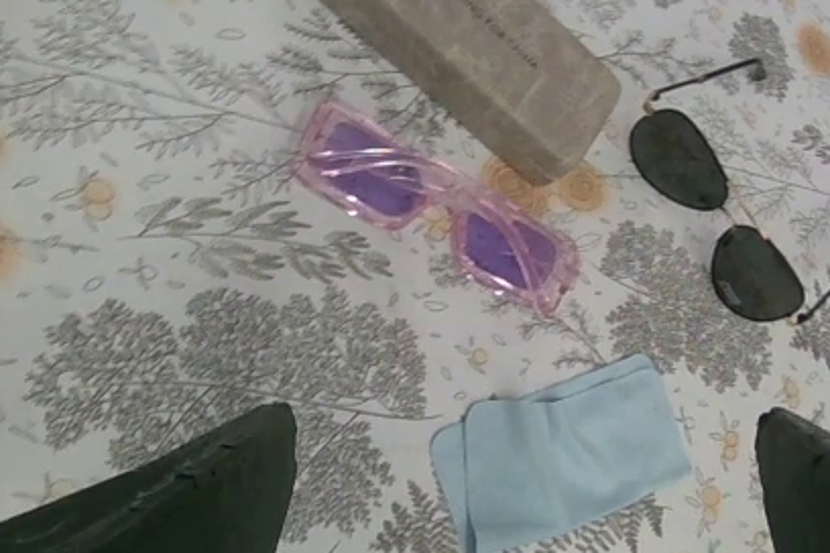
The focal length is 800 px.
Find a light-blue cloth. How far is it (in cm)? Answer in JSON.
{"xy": [544, 462], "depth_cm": 37.8}
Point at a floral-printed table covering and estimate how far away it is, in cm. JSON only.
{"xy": [110, 277], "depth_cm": 30.6}
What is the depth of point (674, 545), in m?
0.417
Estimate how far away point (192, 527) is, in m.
0.104
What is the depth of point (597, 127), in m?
0.400
